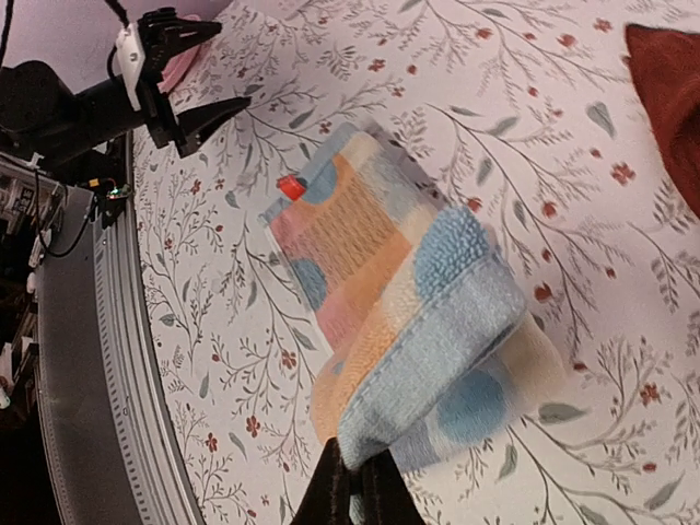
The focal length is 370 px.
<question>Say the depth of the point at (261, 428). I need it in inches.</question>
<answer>approximately 11.5 inches</answer>
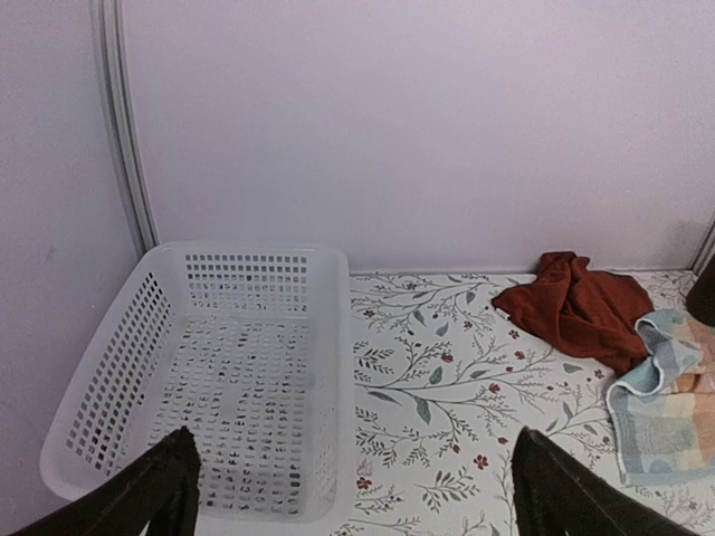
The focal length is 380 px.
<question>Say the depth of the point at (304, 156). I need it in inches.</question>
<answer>approximately 20.0 inches</answer>
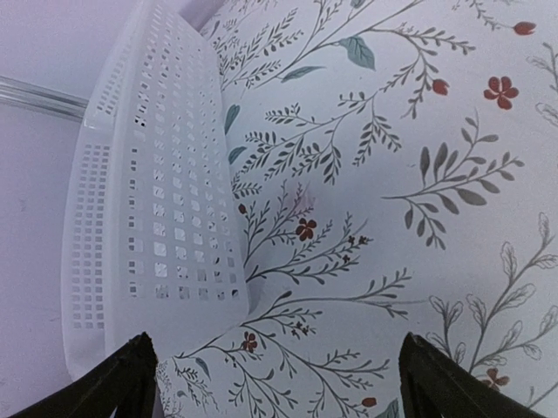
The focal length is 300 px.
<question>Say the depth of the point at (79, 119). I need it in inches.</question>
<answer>approximately 17.2 inches</answer>
